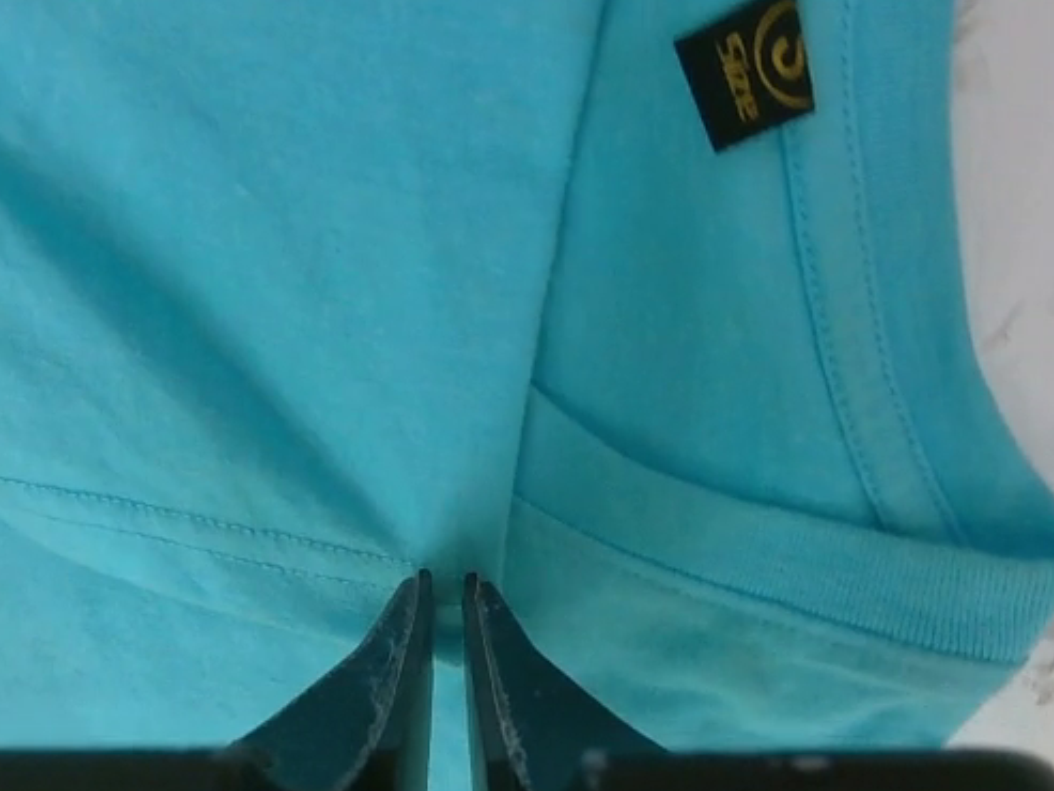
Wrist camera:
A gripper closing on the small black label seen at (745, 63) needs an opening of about 1.6 centimeters.
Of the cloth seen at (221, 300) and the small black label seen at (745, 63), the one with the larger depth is the cloth.
